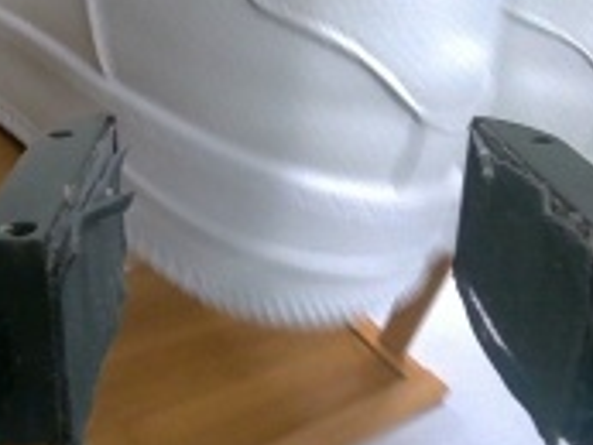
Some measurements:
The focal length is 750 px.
> Is pixel 29,261 further back in the scene than pixel 87,46?
(A) No
(B) Yes
(A) No
> Is pixel 42,361 further back in the scene than pixel 210,121?
(A) Yes
(B) No
(B) No
> Is pixel 591,381 further back in the scene than pixel 149,313?
(A) No
(B) Yes
(A) No
> For this image, determine the depth of pixel 430,56.
(A) 7.4 cm
(B) 34.1 cm
(C) 15.9 cm
(C) 15.9 cm
> Can you measure pixel 42,361 to pixel 87,46?
(A) 27.0 cm
(B) 12.0 cm
(C) 40.6 cm
(D) 18.0 cm
(B) 12.0 cm
